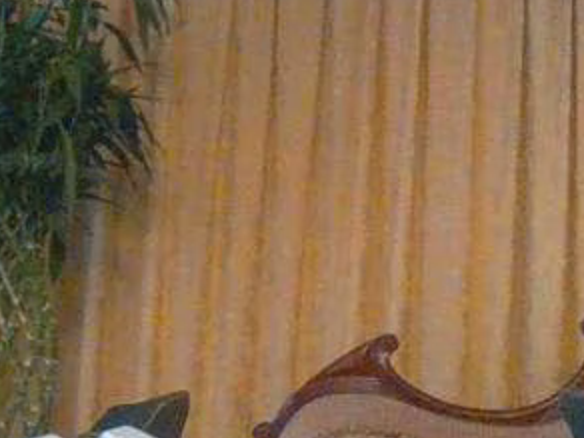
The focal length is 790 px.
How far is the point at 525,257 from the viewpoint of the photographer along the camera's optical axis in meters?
2.58

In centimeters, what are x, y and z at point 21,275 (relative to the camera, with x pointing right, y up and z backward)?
(-71.8, -14.9, -213.7)

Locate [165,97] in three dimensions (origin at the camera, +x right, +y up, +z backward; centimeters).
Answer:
(-44.6, 43.2, -282.5)

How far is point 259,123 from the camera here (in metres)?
2.77

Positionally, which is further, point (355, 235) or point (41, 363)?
point (355, 235)

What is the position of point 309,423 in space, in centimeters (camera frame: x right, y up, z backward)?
(4.6, -53.3, -205.4)

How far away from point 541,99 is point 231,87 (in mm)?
1068

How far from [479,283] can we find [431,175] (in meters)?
0.40

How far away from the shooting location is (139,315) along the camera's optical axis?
108.46 inches

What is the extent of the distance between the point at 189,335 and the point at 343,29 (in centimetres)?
119.3

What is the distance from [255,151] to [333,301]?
1.929 feet

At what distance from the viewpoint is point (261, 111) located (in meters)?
2.77

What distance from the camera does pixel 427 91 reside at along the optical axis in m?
2.69

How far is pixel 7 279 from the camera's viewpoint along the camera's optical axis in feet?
6.87

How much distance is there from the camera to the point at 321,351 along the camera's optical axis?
2654 millimetres

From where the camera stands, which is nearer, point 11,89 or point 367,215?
point 11,89

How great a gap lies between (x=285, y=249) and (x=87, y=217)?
0.69m

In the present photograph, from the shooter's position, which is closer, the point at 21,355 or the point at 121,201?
the point at 21,355

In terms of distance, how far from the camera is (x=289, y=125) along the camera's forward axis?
2755 millimetres

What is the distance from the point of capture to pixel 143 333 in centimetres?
273.7

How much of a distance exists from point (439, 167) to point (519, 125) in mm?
304
